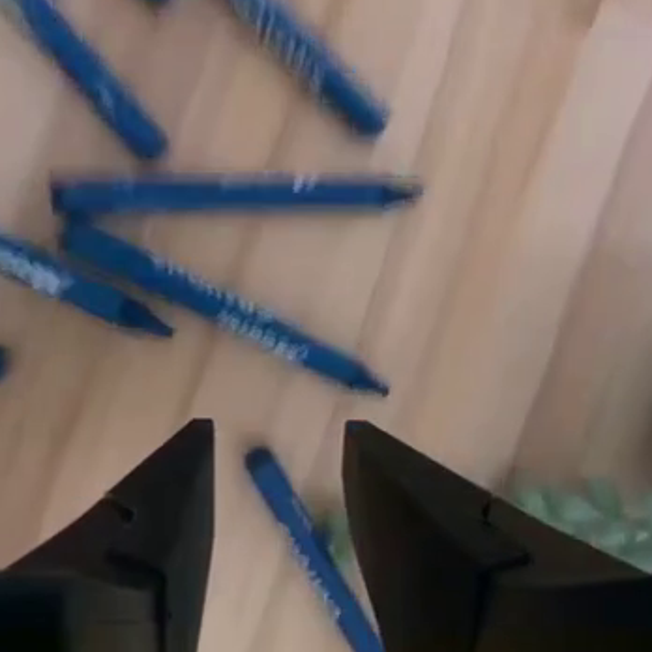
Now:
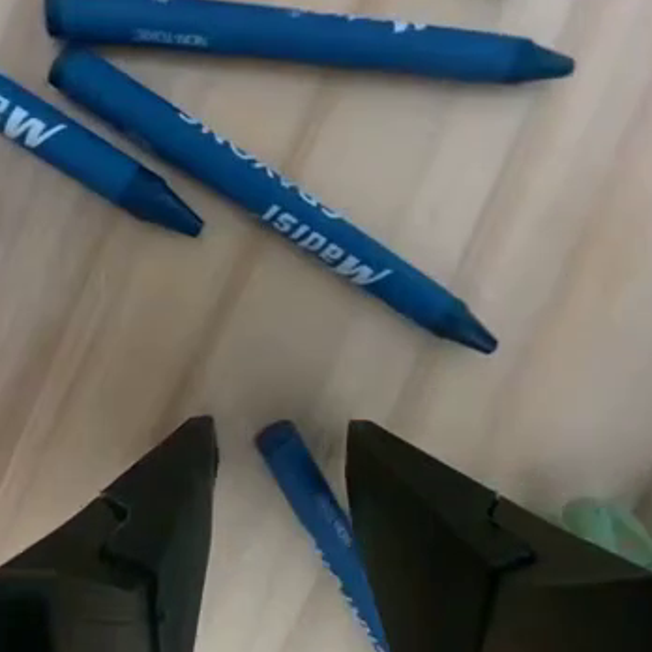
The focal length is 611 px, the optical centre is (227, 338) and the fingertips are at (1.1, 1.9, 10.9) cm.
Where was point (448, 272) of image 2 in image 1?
[353, 340]
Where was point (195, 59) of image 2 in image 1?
[158, 216]
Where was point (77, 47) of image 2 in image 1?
[77, 223]
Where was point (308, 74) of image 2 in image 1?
[238, 218]
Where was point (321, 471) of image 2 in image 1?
[289, 481]
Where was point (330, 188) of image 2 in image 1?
[261, 294]
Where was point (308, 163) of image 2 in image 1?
[244, 279]
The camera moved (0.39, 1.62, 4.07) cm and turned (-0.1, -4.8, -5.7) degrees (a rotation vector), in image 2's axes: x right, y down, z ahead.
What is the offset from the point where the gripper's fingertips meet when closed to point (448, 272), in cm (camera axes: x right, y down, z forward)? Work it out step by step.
Match in image 1: (353, 340)
Lens distortion: small
Corrected for the turn = (353, 340) rotated by (0.1, 4.8, 5.7) degrees = (407, 354)
Disparity in y = 354 − 272 = 82 px
Pixels from centre = 354 − 338 = 16 px
Depth = (focal length × move down − pixels from centre × move ahead) / disparity = (611 × 1.62 − 16 × 4.07) / 82 = (989.82 − 65.12) / 82 = 924.7 / 82 = 11.3 cm
Right of the camera = (x − centre x) × depth / focal length = (448 − 227) × 11.3 / 611 = 4.1 cm
Down from the camera = (y − centre y) × depth / focal length = (272 − 338) × 11.3 / 611 = -1.2 cm
From the fingertips = (right, down, depth) − fingertips = (4.1, -1.2, 11.3) − (1.1, 1.9, 10.9) = (3.0, -3.1, 0.4) cm
Would the fingertips close on that exact spot? no
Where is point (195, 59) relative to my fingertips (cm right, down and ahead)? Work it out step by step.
Match in image 1: (158, 216)
Lens distortion: small
Corrected for the turn = (158, 216) rotated by (0.1, 4.8, 5.7) degrees = (222, 212)
Disparity in y = 212 − 59 = 153 px
Pixels from centre = 212 − 338 = -126 px
Depth = (focal length × move down − pixels from centre × move ahead) / disparity = (611 × 1.62 − (-126) × 4.07) / 153 = (989.82 − (-512.82)) / 153 = 1502.64 / 153 = 9.8 cm
Right of the camera = (x − centre x) × depth / focal length = (195 − 227) × 9.8 / 611 = -0.5 cm
Down from the camera = (y − centre y) × depth / focal length = (59 − 338) × 9.8 / 611 = -4.5 cm
From the fingertips = (right, down, depth) − fingertips = (-0.5, -4.5, 9.8) − (1.1, 1.9, 10.9) = (-1.6, -6.4, -1.1) cm
Would the fingertips close on that exact spot? no
